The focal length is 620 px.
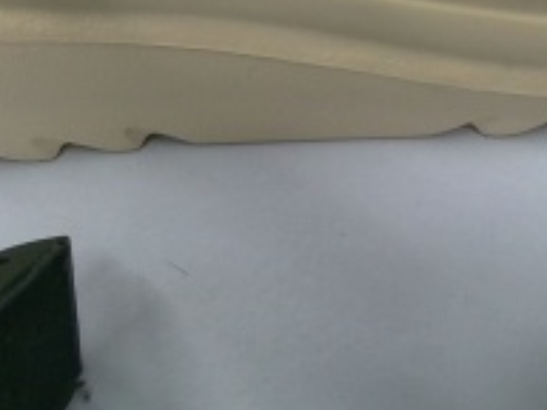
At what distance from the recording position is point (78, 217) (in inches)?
4.45

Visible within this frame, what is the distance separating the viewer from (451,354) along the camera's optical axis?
0.326 feet

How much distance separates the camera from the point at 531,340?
0.100m

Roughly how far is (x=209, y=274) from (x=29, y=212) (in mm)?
36

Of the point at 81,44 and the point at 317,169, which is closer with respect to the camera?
the point at 81,44

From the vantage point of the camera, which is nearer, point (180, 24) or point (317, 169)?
point (180, 24)

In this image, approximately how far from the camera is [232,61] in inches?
3.78

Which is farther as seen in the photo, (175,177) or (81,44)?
(175,177)

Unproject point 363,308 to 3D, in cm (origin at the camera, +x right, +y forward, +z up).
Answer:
(1.5, 10.4, -1.8)

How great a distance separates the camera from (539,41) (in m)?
0.095

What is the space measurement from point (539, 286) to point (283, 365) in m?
0.046

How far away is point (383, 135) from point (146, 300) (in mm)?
51

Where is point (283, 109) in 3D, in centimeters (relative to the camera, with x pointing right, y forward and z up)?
(0.2, 10.6, 1.6)

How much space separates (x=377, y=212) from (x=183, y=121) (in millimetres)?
38

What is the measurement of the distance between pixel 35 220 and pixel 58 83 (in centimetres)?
2.8

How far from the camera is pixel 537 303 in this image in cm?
10.3

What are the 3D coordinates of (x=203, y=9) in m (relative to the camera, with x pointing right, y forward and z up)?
(-0.010, 0.089, 0.028)

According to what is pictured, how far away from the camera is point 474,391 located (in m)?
0.097

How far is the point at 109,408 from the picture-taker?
0.319ft

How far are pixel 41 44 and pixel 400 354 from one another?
73mm

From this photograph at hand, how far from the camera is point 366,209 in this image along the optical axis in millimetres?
112
